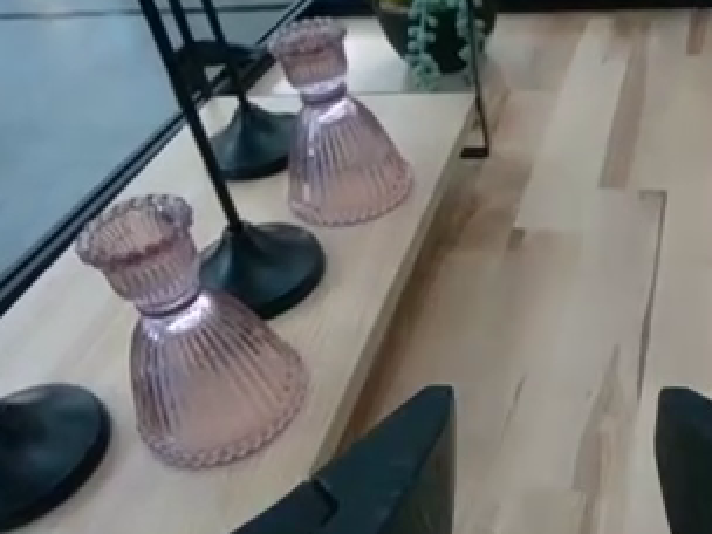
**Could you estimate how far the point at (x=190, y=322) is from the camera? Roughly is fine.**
29 centimeters

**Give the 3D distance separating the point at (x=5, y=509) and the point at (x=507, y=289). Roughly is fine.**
25 centimeters

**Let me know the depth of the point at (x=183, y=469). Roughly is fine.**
30 centimeters

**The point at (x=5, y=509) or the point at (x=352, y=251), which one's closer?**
the point at (x=5, y=509)

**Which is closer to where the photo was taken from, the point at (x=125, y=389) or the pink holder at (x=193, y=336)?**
the pink holder at (x=193, y=336)

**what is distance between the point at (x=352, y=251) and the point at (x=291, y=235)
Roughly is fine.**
3 centimeters

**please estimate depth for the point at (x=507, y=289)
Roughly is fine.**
40 centimeters

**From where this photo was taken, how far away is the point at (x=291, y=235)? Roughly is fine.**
39 centimeters

